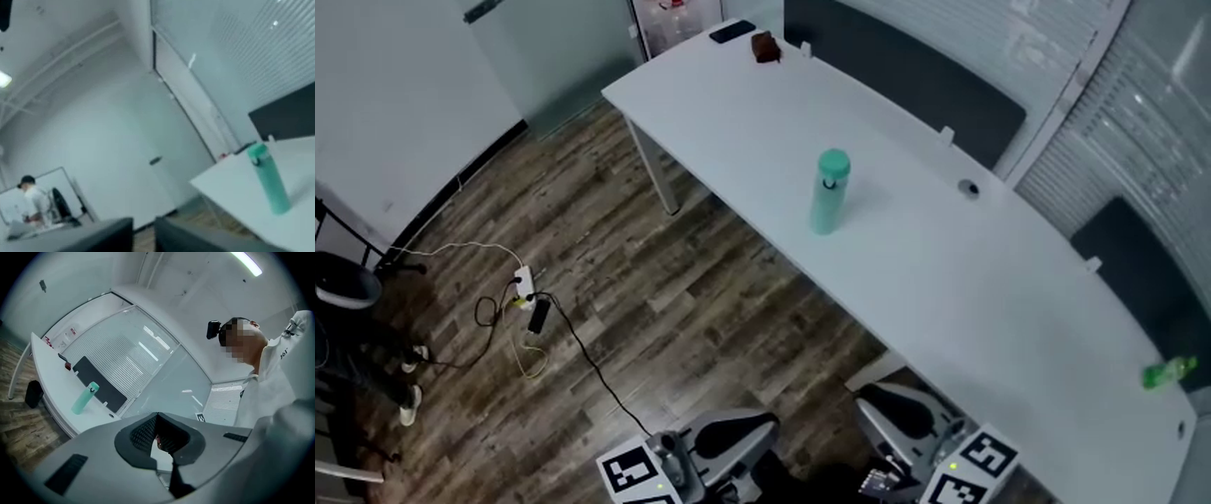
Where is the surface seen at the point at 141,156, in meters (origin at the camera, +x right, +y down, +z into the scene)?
(-0.279, 0.538, 2.516)

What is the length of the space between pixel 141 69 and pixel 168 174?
6.642 ft

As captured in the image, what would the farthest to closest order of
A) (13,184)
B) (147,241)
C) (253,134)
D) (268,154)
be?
1. (13,184)
2. (147,241)
3. (253,134)
4. (268,154)

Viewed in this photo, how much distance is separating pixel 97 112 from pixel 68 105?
2.283ft

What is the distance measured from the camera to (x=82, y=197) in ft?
7.676

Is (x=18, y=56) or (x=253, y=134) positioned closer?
(x=253, y=134)

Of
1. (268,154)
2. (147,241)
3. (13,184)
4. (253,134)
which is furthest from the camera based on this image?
(13,184)

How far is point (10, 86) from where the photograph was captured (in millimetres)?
2126

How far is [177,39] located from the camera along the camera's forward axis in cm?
138.9

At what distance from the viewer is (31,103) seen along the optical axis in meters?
2.676

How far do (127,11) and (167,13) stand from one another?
3.467 feet

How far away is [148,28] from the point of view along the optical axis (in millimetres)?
1709

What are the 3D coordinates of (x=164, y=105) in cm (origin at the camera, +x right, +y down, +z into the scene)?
(12.2, -33.1, 243.1)

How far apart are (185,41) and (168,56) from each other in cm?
80.7

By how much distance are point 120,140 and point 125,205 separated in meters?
1.203

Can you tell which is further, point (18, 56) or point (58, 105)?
point (58, 105)

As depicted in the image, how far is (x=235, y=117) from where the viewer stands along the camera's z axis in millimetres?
1253

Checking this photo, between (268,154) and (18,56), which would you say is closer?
(268,154)

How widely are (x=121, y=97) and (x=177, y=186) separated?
172.8 centimetres

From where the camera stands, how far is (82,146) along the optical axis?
8.282 ft

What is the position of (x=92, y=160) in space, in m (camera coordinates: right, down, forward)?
(-1.197, 0.607, 2.484)

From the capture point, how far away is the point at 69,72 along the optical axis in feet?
9.161

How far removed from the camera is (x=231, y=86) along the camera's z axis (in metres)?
1.119
